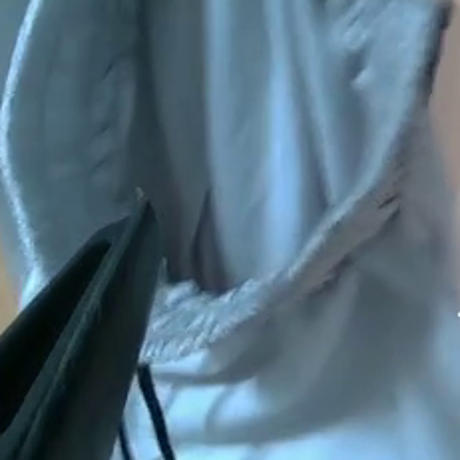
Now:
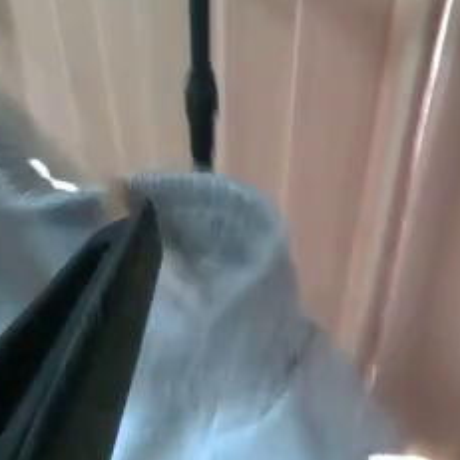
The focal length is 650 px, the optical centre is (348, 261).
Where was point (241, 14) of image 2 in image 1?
out of view
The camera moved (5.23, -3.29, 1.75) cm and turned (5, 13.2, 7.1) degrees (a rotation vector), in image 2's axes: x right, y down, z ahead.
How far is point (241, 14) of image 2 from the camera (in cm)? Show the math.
In image 1: out of view, so can't triangulate
Depth ~ 87.2 cm
